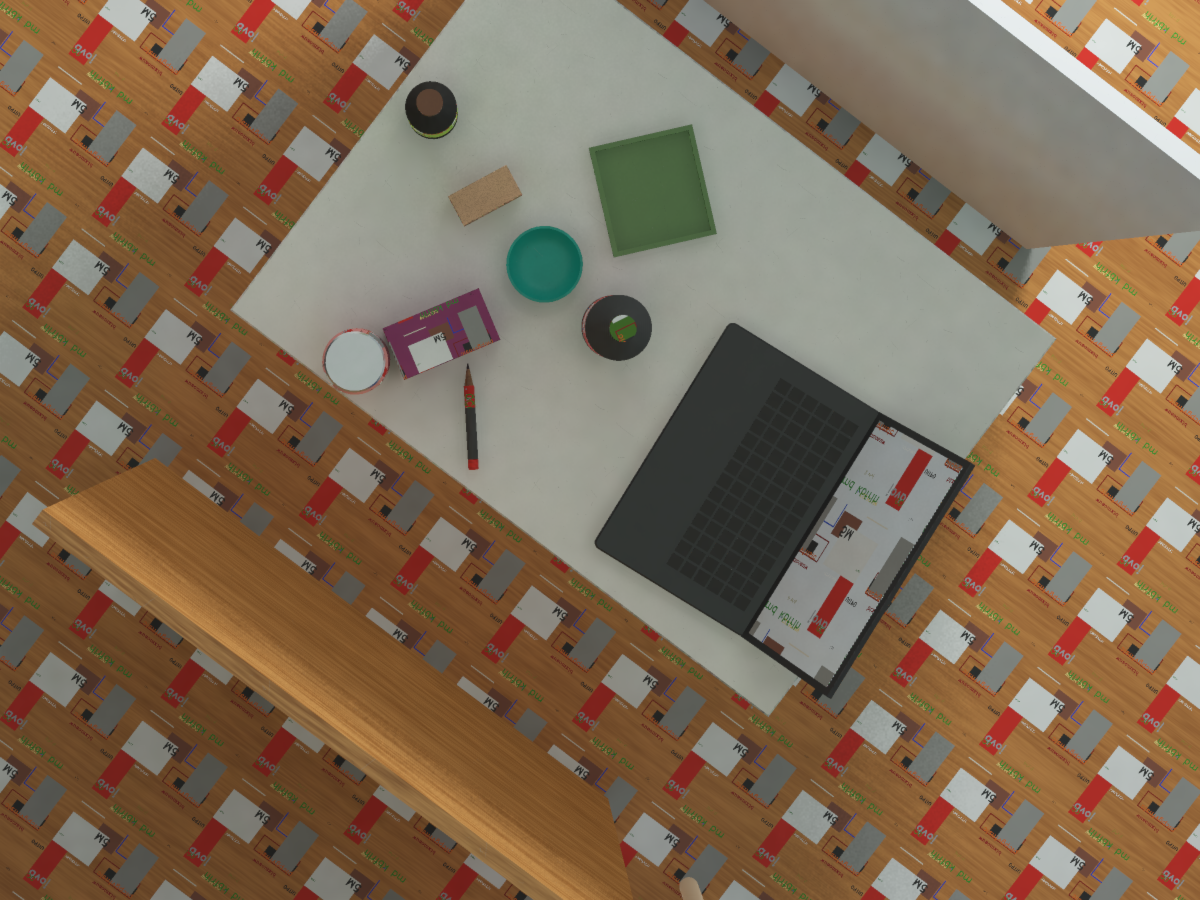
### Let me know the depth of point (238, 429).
Around 4.79 metres.

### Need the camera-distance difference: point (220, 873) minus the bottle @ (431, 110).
Roughly 1.13 metres farther from the camera.

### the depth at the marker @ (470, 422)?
Roughly 3.92 metres from the viewpoint.

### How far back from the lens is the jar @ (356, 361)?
Estimated at 3.82 metres.

